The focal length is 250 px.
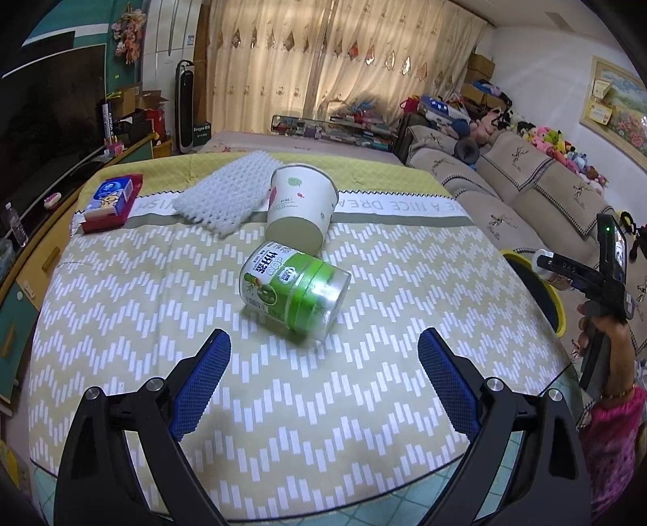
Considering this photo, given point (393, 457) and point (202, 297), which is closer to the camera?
point (393, 457)

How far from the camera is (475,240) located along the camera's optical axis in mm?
343

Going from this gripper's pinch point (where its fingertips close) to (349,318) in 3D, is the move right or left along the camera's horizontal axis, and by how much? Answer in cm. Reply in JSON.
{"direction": "right", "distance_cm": 2.3}

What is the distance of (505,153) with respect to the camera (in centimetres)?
150.6

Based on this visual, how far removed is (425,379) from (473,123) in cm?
262.9

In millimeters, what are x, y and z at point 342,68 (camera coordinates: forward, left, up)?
(2053, -219, 2146)

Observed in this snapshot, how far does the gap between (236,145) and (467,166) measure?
6.369ft

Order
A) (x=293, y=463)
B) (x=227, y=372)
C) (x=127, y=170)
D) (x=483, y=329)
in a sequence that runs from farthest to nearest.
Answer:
(x=127, y=170), (x=483, y=329), (x=227, y=372), (x=293, y=463)

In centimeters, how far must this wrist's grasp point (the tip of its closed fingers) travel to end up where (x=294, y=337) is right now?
6.4

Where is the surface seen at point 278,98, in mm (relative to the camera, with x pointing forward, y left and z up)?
(2266, 474, 1853)

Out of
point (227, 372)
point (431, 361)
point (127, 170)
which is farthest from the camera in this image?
point (127, 170)

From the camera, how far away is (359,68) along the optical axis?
2035 mm

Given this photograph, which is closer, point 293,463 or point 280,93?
point 293,463

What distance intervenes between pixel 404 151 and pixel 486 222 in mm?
1324

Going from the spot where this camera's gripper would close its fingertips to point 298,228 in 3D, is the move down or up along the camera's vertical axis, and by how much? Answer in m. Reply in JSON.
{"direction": "up", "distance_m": 0.068}

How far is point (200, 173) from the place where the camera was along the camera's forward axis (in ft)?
1.036

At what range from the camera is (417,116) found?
6.434 feet

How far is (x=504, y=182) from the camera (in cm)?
149.1

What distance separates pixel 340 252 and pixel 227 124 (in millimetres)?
2819

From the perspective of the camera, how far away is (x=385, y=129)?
2313 millimetres

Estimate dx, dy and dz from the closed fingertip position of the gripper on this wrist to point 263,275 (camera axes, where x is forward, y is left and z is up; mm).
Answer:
(36, 40, 29)

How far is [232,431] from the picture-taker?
12.8 centimetres

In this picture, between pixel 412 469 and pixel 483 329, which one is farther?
pixel 483 329

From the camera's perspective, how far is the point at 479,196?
1.237m

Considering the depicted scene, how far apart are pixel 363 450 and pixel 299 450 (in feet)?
0.142

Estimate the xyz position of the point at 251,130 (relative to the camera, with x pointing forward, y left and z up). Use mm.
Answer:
(2439, 797, 1546)

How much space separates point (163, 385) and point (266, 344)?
118 millimetres
